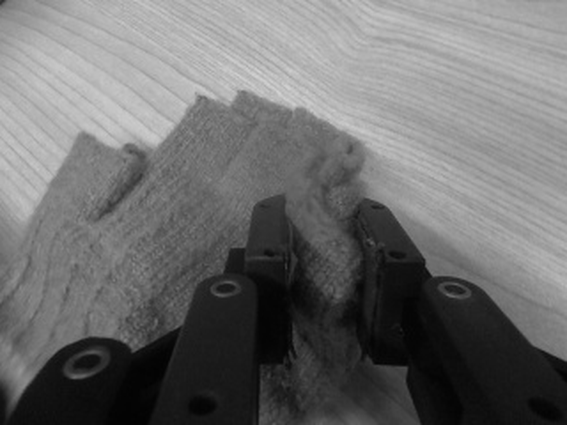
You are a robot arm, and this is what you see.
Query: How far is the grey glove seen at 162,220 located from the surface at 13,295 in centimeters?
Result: 6
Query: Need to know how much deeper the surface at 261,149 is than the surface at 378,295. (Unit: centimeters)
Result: 3
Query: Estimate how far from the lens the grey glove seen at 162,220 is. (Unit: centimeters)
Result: 10
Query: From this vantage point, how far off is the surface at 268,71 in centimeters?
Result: 15
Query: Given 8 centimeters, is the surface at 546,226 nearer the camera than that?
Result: Nope.
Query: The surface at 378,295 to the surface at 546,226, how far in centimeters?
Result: 6
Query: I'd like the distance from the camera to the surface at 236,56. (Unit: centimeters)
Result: 15
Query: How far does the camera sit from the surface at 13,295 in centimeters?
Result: 11
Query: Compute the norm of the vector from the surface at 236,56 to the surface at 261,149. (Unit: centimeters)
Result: 7
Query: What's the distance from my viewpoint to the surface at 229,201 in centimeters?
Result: 10
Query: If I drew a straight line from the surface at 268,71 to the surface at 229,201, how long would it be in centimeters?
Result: 7
